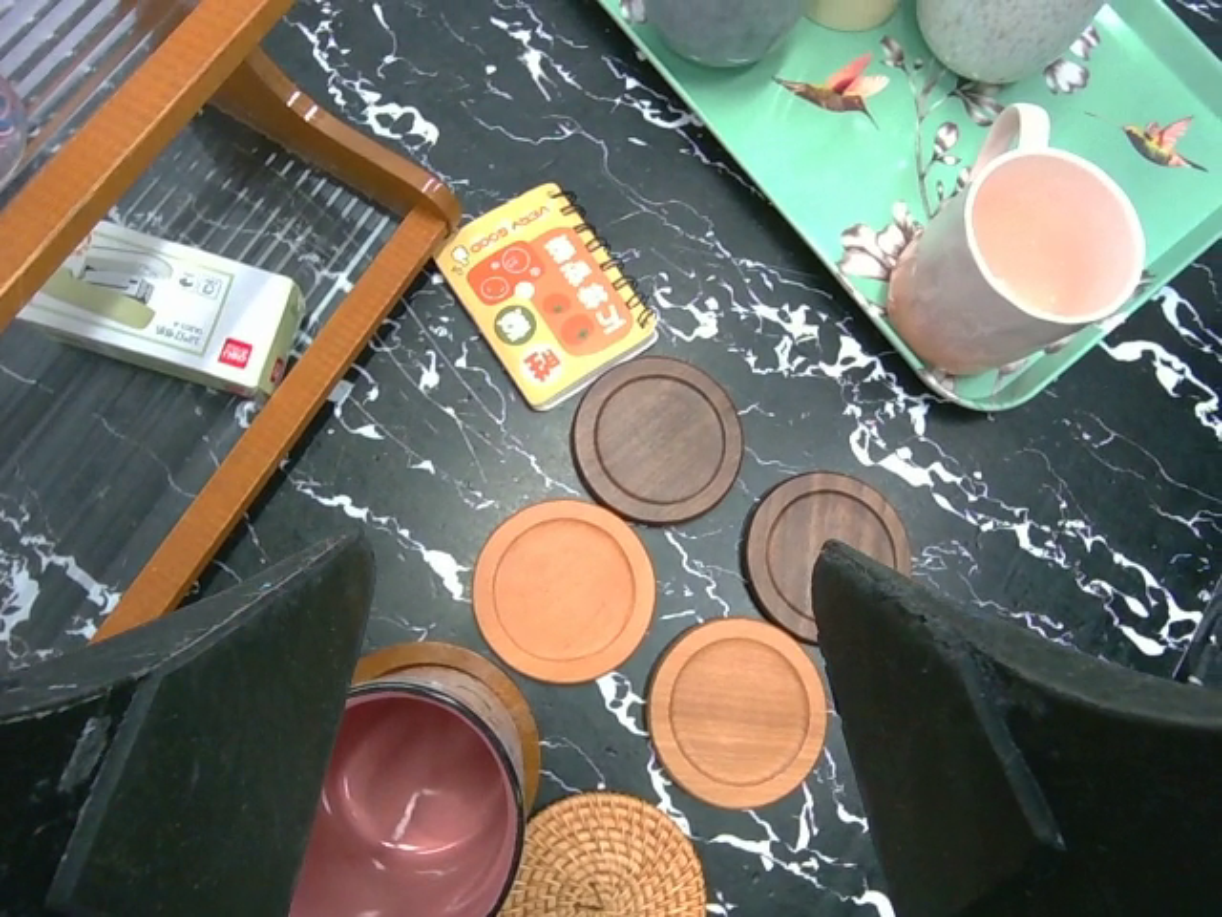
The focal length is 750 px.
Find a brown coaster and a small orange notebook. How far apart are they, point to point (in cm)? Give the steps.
Brown coaster: pixel (655, 425), depth ≈ 39.0 cm
Small orange notebook: pixel (537, 277), depth ≈ 39.5 cm
Difference across the image ≈ 9.9 cm
Depth difference = 39.5 - 39.0 = 0.5 cm
Distance = √(difference across the image² + depth difference²) = √(9.9² + 0.5²) = 9.9 cm
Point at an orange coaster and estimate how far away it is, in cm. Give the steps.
Location: (566, 587)
Edge pixels: (564, 501), (564, 682)
Size in the image = 682 - 501 = 181 px
Actual size ≈ 8.7 cm
Distance from the camera = focal length · actual size / size in the image = 750 · 8.7 / 181 = 36.0 cm
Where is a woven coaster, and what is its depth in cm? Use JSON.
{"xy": [604, 854], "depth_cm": 34.3}
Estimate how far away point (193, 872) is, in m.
0.09
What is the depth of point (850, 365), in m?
0.42
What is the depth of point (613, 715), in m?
0.36
